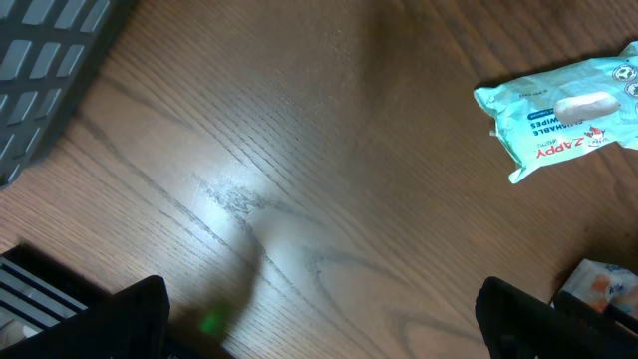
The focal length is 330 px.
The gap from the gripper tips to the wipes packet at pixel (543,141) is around 22.6 cm.
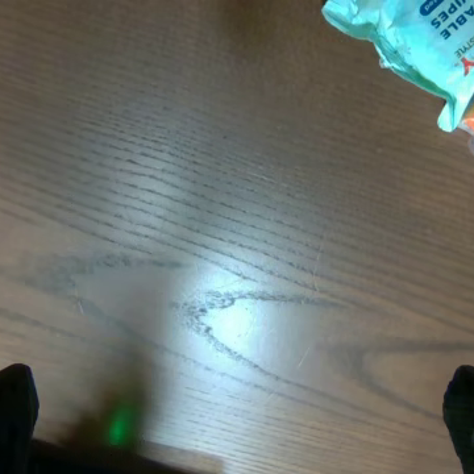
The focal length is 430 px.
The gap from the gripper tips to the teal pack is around 16.1 cm.
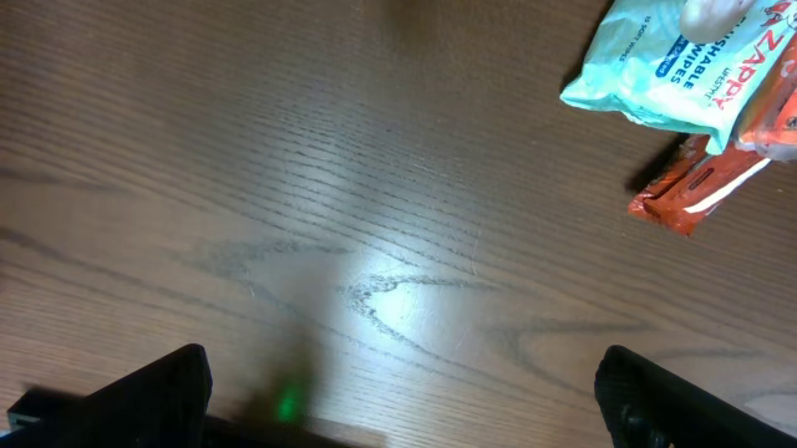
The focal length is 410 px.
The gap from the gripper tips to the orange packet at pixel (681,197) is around 20.9 cm.
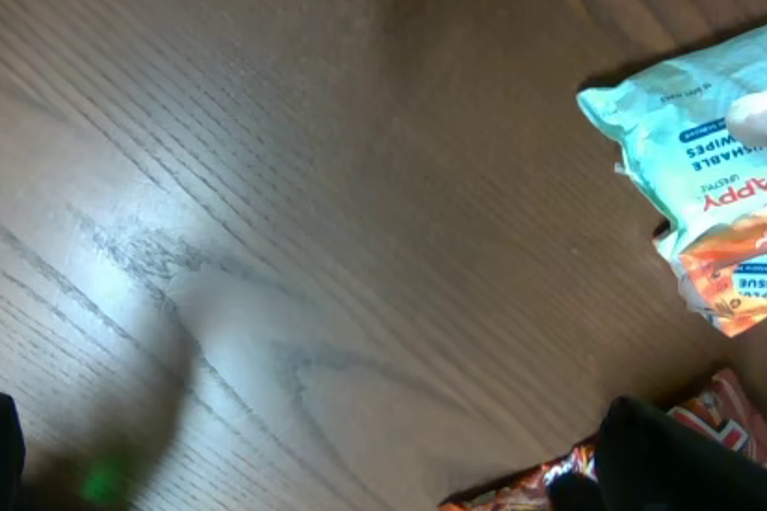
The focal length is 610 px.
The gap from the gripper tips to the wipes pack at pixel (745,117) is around 24.3 cm.
